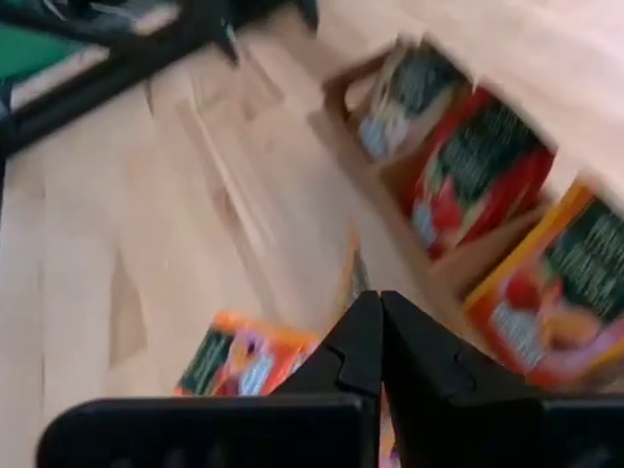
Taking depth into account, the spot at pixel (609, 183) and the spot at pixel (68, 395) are 0.383 meters apart.
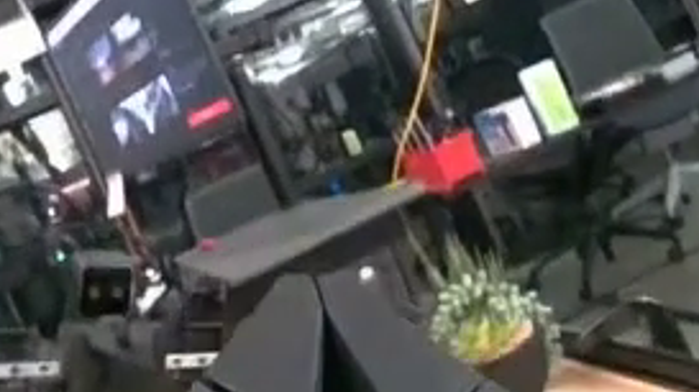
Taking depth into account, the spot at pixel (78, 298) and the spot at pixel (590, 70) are 3.915 meters apart.
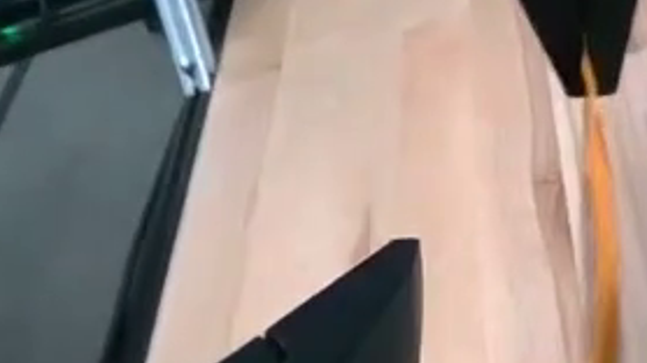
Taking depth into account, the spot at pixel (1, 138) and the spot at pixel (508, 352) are 2.255 meters apart.
